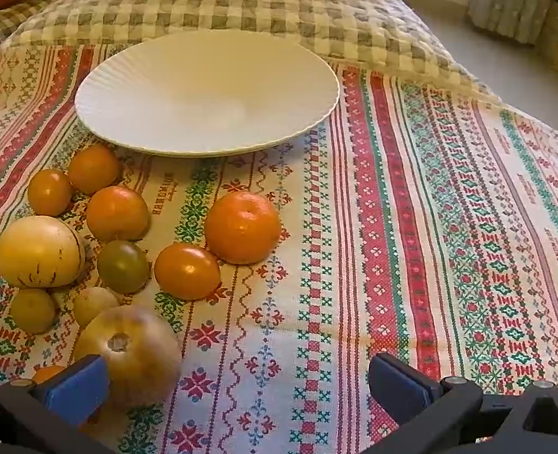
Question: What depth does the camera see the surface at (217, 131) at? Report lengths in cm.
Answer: 31.6 cm

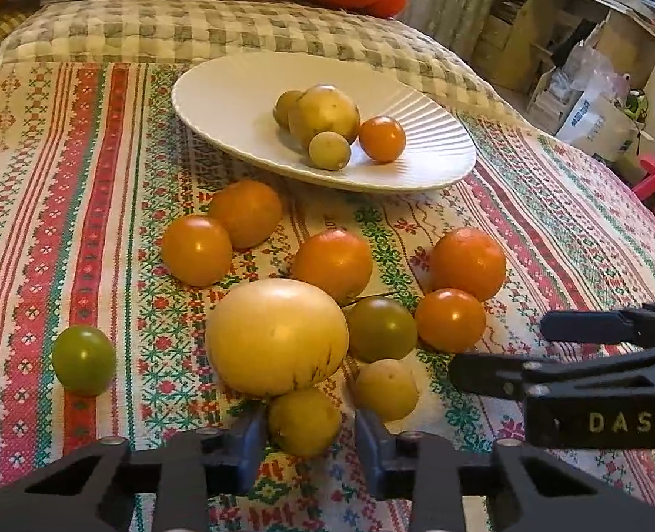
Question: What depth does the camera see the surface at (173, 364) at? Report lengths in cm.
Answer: 17.4 cm

